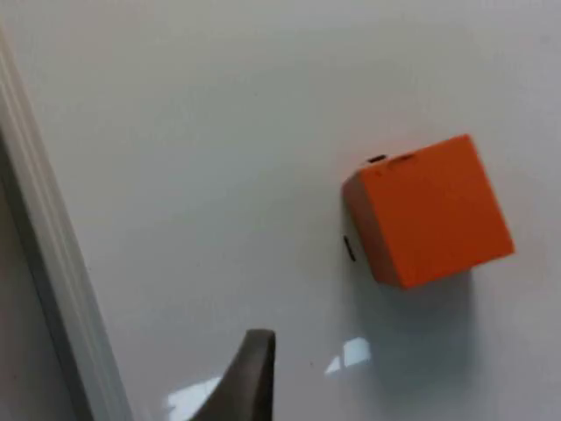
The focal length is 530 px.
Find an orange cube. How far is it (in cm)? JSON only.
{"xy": [423, 206], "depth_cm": 21.9}
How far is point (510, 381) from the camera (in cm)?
26.6
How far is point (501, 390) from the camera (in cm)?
26.6
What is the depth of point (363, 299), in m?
0.27
